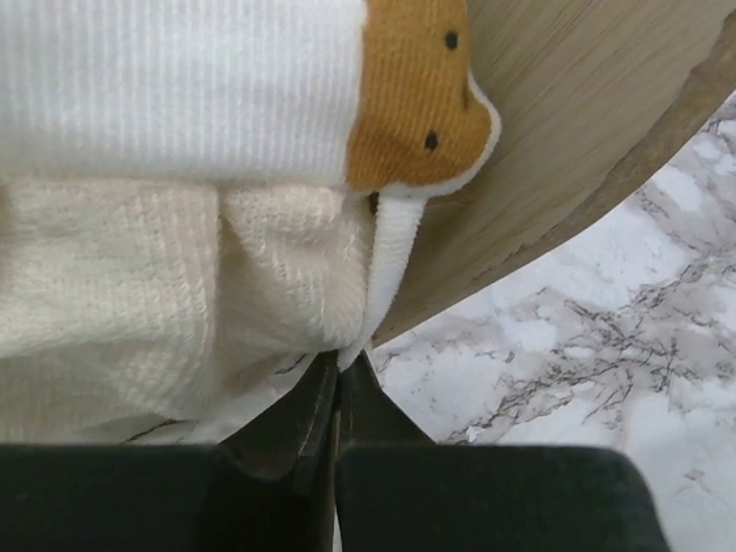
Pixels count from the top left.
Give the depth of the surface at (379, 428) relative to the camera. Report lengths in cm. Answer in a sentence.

That's 8.6 centimetres.

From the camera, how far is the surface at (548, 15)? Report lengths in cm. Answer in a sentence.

I'd estimate 8.8 centimetres.

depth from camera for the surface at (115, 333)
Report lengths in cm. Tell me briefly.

About 7.2 centimetres.

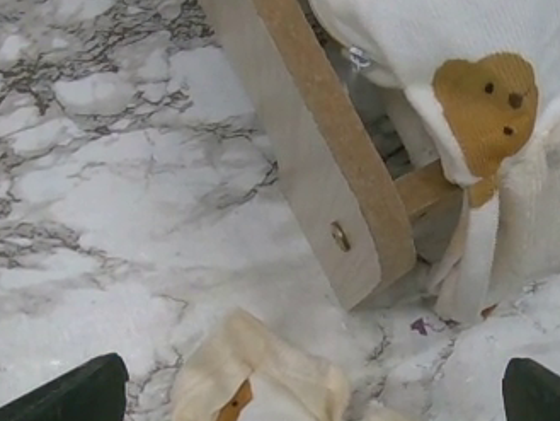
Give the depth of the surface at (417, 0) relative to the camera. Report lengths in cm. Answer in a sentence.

That's 20.3 centimetres.

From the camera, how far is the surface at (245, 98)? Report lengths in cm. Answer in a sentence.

I'd estimate 35.9 centimetres.

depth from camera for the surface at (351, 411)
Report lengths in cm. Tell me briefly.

About 32.2 centimetres.

